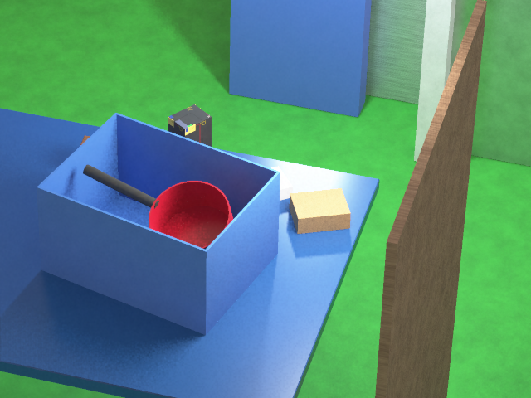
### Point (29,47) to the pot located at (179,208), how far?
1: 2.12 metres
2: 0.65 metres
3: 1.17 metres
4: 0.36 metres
1

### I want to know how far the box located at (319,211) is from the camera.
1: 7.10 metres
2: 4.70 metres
2

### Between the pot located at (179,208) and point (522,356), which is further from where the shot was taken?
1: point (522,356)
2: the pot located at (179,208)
1

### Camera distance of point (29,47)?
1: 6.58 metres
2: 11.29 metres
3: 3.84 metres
1

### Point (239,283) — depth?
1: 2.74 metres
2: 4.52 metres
2

